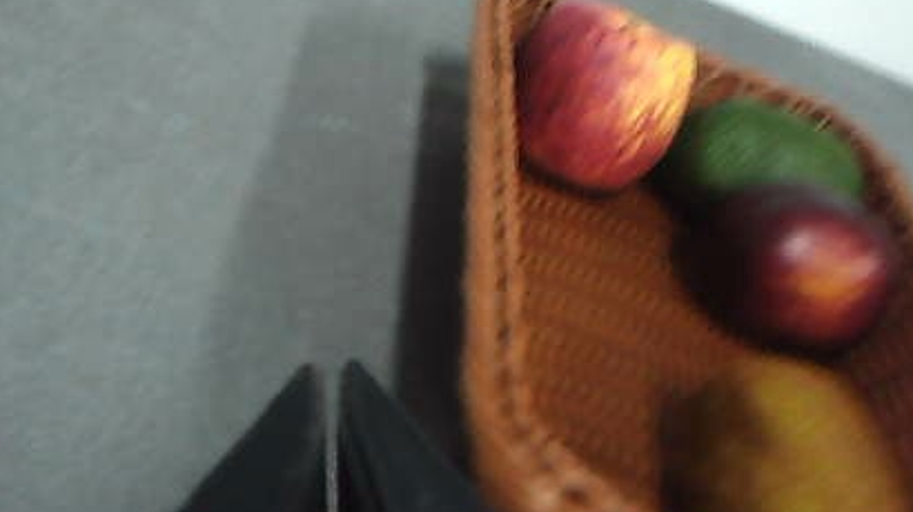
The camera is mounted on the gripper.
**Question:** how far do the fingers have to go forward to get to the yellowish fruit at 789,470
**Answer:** 11.3 centimetres.

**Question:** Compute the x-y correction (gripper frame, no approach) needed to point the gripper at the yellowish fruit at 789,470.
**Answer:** Right: 11.7 centimetres, then down: 9.9 centimetres.

